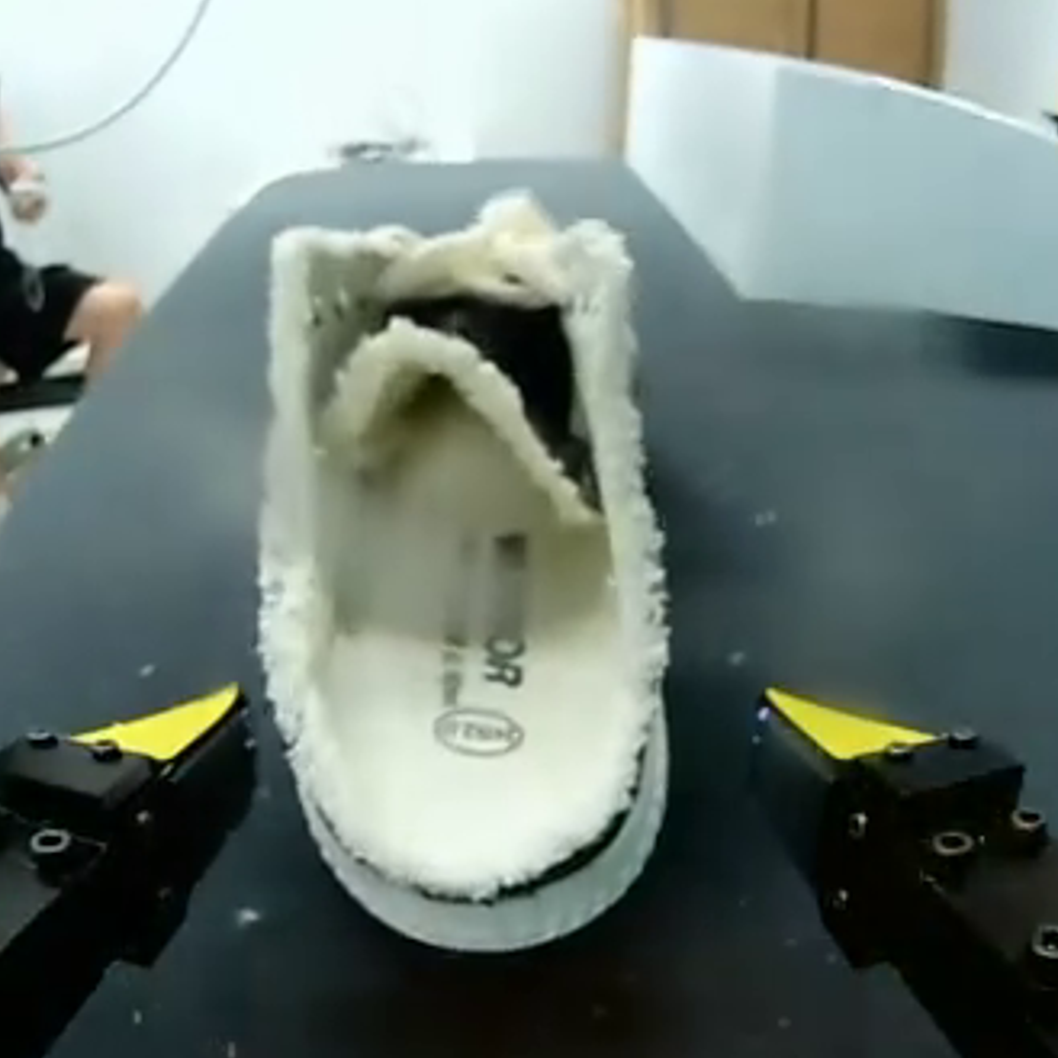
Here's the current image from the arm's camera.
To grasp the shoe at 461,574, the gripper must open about 8.0 centimetres.
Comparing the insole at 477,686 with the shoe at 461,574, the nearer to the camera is the insole.
